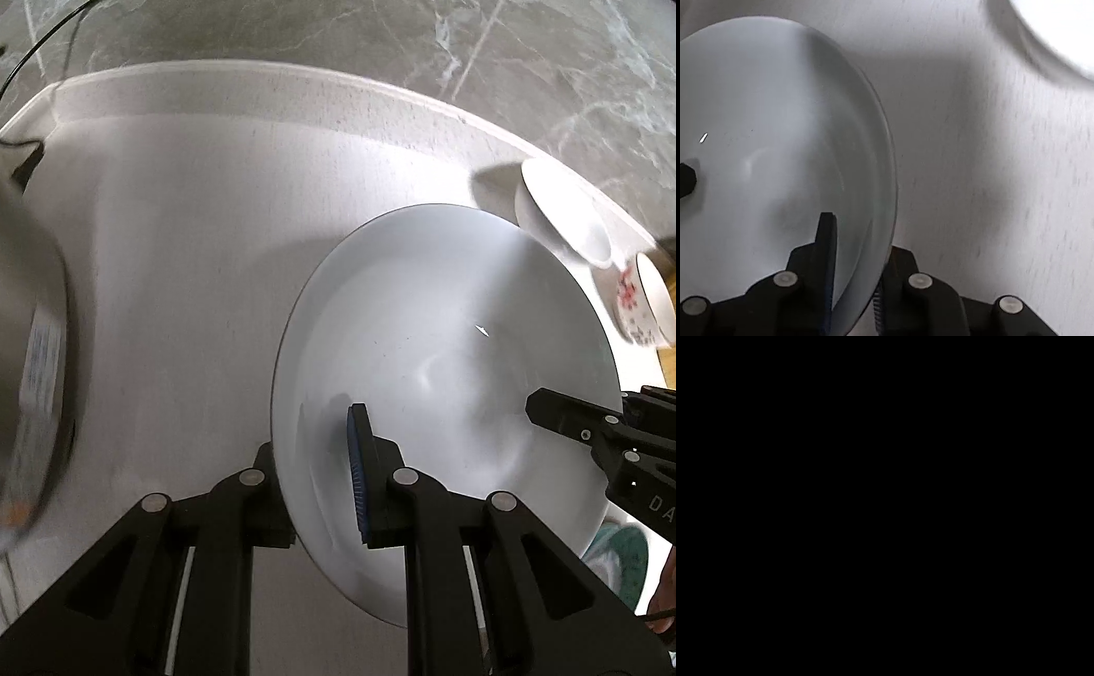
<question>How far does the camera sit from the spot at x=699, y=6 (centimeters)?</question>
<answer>27.4</answer>
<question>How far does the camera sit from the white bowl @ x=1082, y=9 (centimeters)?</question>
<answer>20.7</answer>
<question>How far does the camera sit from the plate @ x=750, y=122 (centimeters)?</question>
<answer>14.7</answer>
